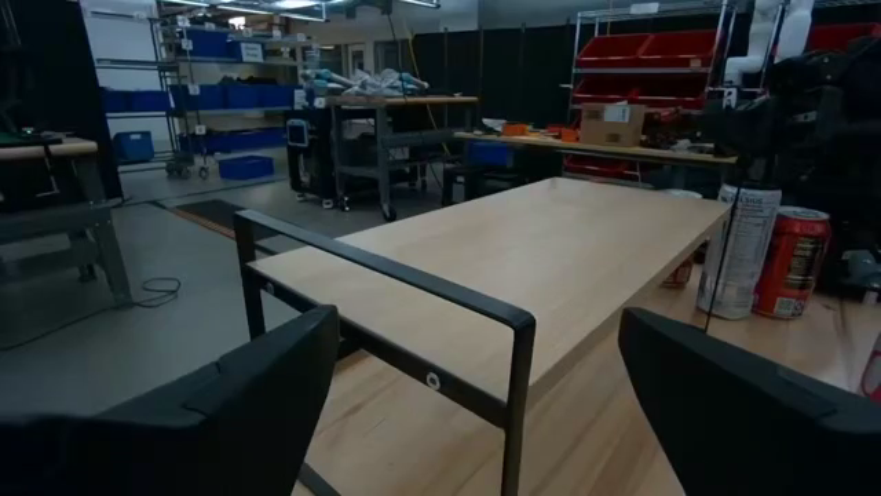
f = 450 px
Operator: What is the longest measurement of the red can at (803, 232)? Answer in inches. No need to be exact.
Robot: 5
